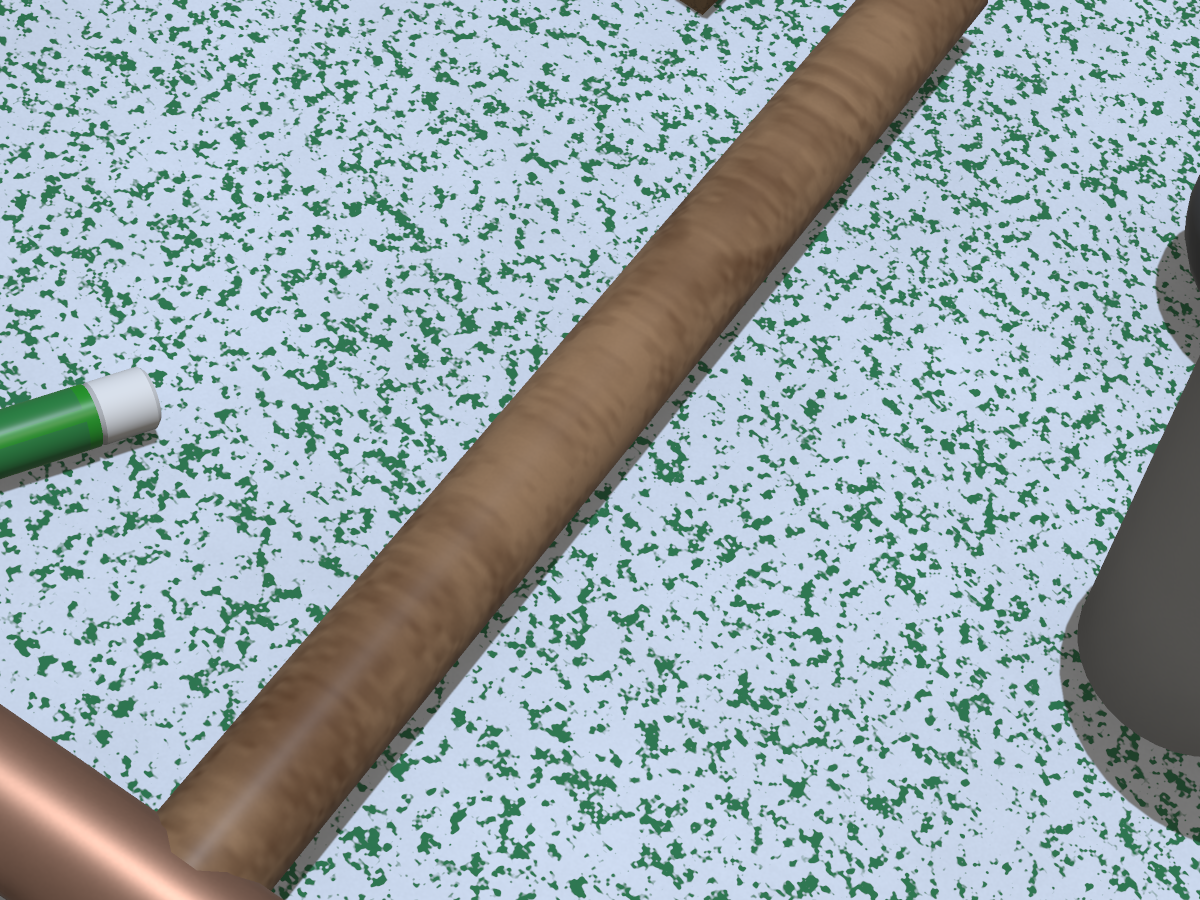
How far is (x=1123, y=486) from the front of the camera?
0.56 metres

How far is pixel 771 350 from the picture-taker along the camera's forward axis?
22.11 inches

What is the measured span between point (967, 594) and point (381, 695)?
0.438ft

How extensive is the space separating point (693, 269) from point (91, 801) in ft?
0.56

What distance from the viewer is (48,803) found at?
17.44 inches

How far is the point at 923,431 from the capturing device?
0.56 meters

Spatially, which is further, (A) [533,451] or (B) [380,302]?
(B) [380,302]

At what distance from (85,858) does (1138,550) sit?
204mm

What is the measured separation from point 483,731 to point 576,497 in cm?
5.0

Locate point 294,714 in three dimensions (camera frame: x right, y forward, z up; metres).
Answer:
(-0.055, 0.462, -0.047)

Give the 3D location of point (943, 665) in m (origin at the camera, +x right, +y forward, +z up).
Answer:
(0.070, 0.525, -0.044)

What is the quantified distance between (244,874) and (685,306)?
0.15m

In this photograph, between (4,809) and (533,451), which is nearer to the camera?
(4,809)

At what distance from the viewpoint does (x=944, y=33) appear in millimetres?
598

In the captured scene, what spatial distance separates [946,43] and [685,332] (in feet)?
0.38

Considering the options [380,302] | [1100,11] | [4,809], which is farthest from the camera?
[1100,11]

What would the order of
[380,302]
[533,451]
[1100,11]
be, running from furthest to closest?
[1100,11] > [380,302] > [533,451]

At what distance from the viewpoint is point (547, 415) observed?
0.51m

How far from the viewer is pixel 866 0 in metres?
0.59

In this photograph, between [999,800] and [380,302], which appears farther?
[380,302]

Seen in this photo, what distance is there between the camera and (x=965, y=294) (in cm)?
58.1

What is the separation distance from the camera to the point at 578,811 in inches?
19.32

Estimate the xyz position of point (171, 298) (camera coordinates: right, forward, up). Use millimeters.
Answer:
(-89, 540, 32)
